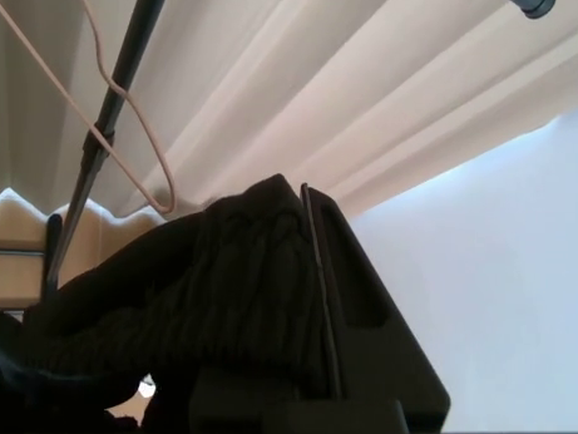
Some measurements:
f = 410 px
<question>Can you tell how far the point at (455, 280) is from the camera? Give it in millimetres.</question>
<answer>1161</answer>
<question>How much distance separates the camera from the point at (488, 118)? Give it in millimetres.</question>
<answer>950</answer>
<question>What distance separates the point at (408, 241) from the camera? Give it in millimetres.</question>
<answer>1300</answer>
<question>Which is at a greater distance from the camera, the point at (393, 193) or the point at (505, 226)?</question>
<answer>point at (393, 193)</answer>
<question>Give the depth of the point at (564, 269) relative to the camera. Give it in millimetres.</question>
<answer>960</answer>
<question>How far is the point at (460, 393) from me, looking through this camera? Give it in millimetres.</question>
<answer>1117</answer>
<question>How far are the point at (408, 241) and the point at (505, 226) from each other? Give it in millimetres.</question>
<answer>299</answer>
